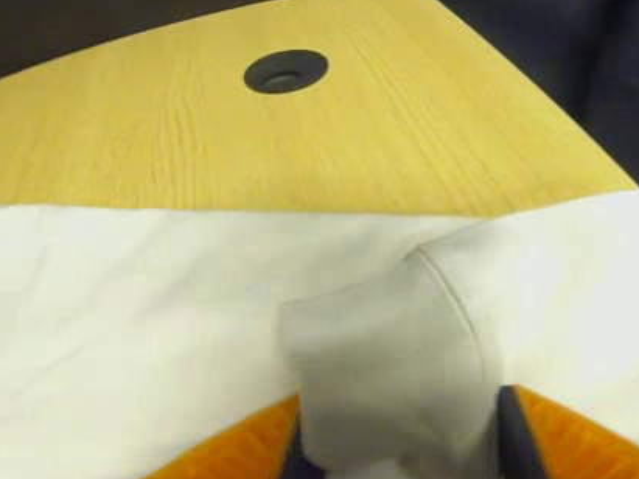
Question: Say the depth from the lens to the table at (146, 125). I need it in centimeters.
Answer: 27.6cm

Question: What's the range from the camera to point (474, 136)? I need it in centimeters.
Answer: 22.9cm

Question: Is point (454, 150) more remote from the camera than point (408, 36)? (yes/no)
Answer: no

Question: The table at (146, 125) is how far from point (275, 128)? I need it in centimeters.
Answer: 8.3cm

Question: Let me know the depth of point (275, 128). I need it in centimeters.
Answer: 25.5cm

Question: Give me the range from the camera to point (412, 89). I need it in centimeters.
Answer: 26.2cm

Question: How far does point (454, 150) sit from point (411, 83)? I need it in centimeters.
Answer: 6.9cm

